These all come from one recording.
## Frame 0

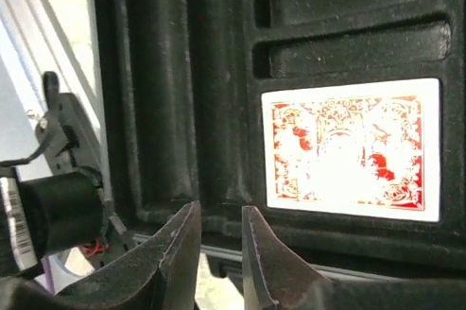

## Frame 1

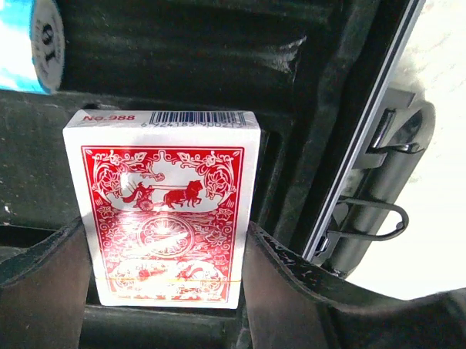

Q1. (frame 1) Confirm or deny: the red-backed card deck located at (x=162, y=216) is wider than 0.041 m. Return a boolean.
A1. true

